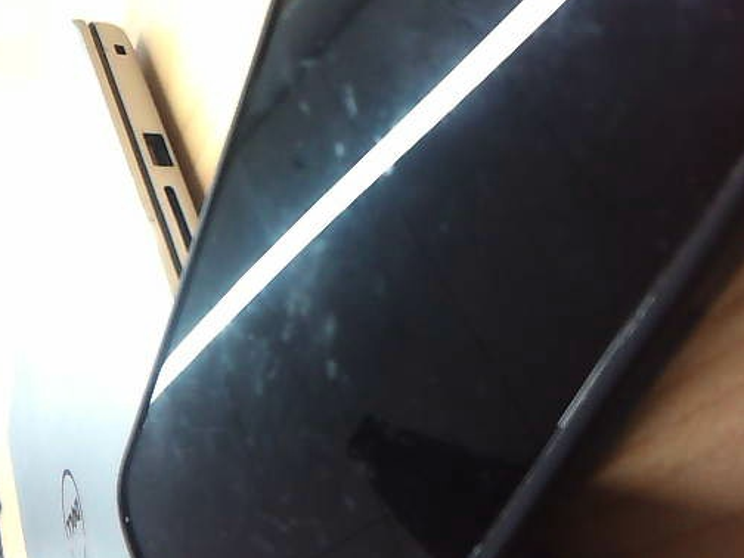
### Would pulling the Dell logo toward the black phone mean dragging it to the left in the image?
no

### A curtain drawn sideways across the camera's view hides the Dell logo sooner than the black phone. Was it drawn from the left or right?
left

